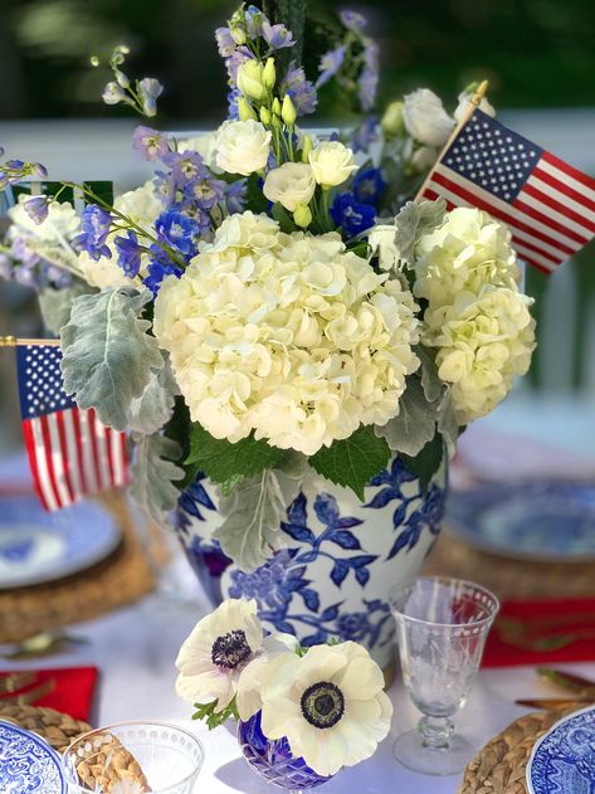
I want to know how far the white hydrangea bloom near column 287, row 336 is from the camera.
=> approx. 1.06 m
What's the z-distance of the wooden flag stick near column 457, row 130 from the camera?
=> approx. 1.26 m
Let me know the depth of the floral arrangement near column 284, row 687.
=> approx. 1.03 m
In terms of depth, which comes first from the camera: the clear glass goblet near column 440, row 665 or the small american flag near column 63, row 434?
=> the clear glass goblet
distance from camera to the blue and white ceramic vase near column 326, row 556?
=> approx. 1.22 m
